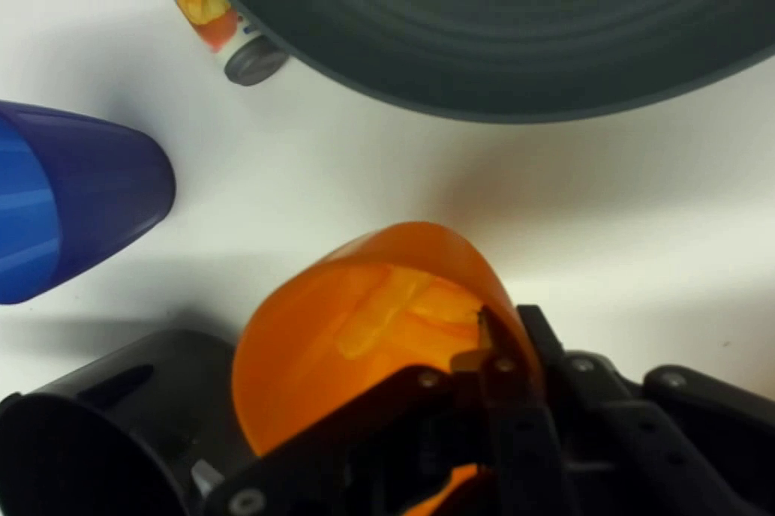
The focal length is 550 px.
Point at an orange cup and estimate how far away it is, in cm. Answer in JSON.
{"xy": [373, 313], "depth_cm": 19.7}
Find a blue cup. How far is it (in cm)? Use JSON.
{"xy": [49, 181], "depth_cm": 19.1}
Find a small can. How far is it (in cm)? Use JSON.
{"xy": [250, 57], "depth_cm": 21.6}
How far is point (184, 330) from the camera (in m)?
0.282
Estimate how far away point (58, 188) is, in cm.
19.3
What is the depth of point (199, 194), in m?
0.268
